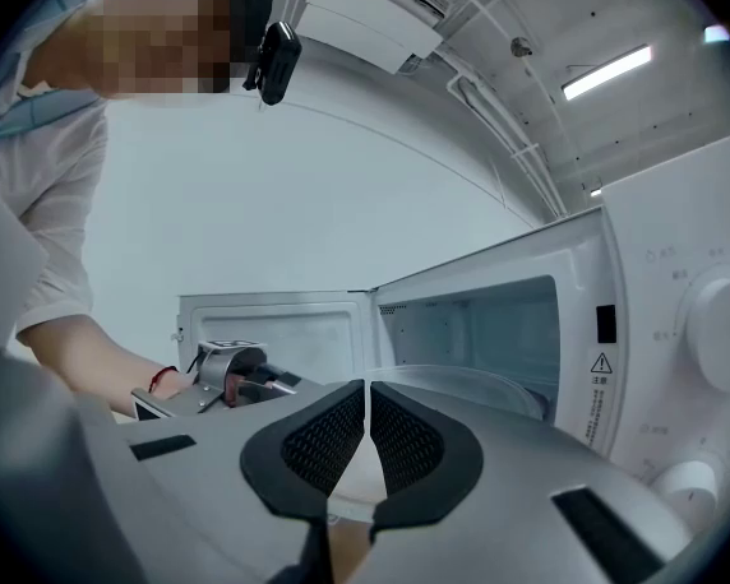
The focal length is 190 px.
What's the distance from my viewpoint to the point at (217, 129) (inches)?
about 23.7 inches

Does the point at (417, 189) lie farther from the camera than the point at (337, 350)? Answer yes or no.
yes

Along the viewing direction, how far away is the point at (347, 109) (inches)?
about 39.1 inches

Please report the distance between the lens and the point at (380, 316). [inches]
about 13.9 inches

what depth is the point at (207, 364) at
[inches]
about 5.6 inches

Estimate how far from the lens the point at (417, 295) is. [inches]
about 9.6 inches

